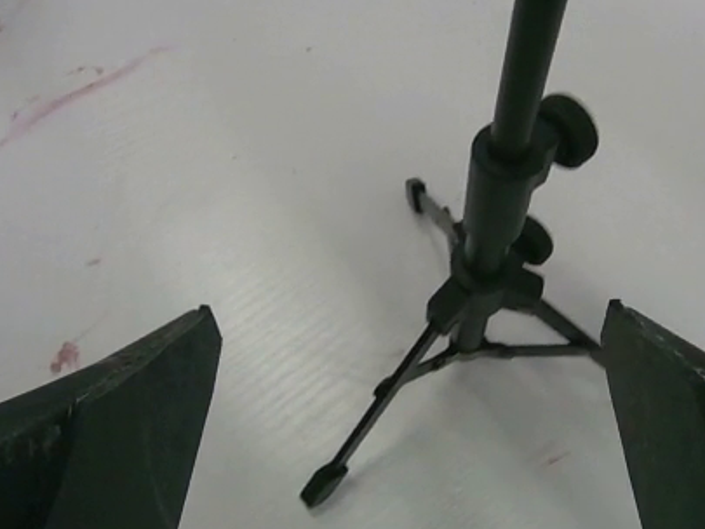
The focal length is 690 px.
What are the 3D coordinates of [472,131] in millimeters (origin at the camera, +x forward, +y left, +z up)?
(376, -67, 75)

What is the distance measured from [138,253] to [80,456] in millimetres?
270

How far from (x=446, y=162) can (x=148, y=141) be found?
0.16 m

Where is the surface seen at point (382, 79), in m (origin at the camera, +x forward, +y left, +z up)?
(0.398, -0.018, 0.109)

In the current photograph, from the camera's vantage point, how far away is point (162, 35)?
0.42 metres

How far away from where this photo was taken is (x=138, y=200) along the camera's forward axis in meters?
0.37

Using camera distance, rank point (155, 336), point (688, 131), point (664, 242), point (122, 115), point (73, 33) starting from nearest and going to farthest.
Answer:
point (155, 336) → point (664, 242) → point (688, 131) → point (122, 115) → point (73, 33)

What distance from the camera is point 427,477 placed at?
296 millimetres

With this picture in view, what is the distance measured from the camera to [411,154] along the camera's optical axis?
1.223ft

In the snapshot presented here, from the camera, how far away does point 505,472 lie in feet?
0.96

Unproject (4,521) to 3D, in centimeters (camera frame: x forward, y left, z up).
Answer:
(8.3, 3.9, -2.9)

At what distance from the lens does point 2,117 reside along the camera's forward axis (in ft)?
1.32

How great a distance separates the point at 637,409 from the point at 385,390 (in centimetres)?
14.6

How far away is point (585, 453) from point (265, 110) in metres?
0.25

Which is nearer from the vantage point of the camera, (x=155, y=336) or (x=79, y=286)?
(x=155, y=336)

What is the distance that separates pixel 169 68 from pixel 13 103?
8.8cm

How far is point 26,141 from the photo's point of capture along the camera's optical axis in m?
0.40

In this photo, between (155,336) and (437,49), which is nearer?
(155,336)

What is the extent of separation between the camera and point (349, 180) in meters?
0.37

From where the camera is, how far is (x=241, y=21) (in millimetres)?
426

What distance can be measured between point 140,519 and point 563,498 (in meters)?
0.22

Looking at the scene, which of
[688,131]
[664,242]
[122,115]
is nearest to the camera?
[664,242]
